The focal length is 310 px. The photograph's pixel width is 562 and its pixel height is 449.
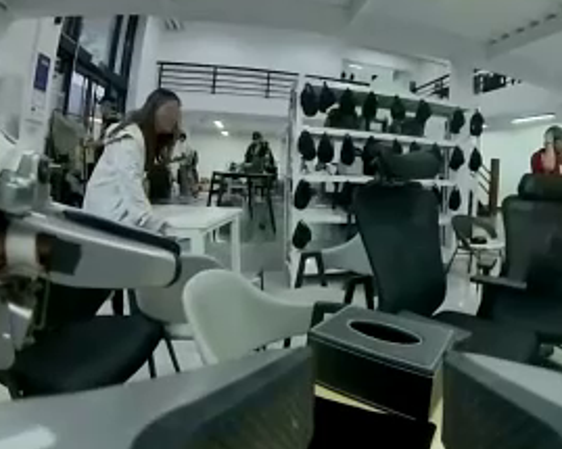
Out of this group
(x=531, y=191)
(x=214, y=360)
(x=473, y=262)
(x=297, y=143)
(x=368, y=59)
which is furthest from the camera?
(x=368, y=59)

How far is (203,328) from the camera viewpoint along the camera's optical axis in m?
0.767

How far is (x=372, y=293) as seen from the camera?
129.8 centimetres

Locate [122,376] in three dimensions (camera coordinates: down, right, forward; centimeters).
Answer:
(48.0, -52.5, 98.4)

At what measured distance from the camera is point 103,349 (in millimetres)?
1057

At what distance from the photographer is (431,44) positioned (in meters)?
3.018

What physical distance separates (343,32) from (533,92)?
324.0cm

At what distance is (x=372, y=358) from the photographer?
40.3 cm

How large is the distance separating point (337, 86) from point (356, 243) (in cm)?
157.5

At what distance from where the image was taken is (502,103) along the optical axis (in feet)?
13.056

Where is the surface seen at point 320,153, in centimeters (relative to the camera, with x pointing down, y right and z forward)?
(-60.7, 32.3, 264.9)

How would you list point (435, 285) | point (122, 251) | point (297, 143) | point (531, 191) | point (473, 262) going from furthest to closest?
point (473, 262) > point (297, 143) > point (531, 191) > point (435, 285) > point (122, 251)

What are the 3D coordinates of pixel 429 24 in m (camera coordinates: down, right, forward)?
(-2.307, 1.558, 2.874)

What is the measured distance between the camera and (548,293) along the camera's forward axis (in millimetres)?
1240

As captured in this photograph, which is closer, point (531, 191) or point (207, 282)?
point (207, 282)

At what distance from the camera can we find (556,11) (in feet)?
6.102

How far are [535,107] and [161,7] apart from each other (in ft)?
17.019

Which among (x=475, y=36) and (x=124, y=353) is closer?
(x=124, y=353)

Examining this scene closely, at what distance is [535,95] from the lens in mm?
3499

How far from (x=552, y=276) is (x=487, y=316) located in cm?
54.3

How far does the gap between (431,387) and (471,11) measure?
359.4 cm

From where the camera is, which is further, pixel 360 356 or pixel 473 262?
pixel 473 262

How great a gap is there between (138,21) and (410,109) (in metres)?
6.677
